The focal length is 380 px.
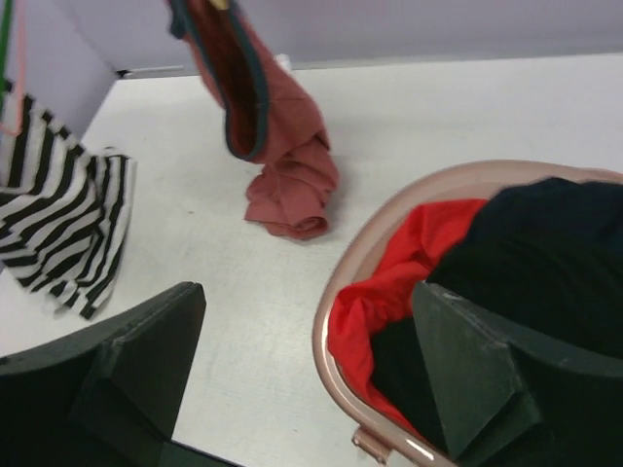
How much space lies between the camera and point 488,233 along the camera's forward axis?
1.352ft

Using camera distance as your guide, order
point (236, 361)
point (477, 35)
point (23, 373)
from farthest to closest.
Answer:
point (477, 35), point (236, 361), point (23, 373)

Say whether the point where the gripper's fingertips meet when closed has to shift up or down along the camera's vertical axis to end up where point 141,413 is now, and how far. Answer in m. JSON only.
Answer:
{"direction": "down", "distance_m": 0.026}

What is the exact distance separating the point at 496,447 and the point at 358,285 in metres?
0.353

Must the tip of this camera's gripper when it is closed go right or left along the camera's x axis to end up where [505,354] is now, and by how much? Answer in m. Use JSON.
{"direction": "right", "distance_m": 0.043}

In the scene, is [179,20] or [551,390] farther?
[179,20]

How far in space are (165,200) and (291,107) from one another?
0.362 meters

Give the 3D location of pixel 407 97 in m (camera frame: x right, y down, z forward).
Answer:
(0.171, -0.235, 0.669)

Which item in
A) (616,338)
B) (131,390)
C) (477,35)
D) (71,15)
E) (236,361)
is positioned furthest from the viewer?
(71,15)

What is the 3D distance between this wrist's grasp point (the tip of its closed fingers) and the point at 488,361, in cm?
7.8

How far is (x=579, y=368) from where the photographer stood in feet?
0.201

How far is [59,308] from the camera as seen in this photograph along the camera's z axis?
26.60 inches

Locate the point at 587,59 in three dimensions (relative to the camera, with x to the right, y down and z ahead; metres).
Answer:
(0.443, -0.275, 0.604)

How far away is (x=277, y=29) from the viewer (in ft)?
2.439

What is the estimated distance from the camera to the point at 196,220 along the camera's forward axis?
68.0 cm

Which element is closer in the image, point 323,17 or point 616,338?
point 616,338

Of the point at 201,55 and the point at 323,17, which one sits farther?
the point at 323,17

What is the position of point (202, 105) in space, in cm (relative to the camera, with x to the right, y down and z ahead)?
(-22.9, -27.3, 82.3)

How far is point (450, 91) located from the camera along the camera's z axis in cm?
64.7

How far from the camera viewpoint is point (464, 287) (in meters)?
0.397

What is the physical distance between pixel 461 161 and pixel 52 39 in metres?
0.902

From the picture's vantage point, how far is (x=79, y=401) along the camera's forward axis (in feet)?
0.223

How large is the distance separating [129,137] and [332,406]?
27.79 inches

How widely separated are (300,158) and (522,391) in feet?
1.644

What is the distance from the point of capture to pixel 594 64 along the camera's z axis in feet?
1.954

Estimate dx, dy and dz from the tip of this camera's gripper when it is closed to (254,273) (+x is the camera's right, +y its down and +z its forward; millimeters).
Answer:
(-82, 46, 446)

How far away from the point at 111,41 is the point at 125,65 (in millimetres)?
70
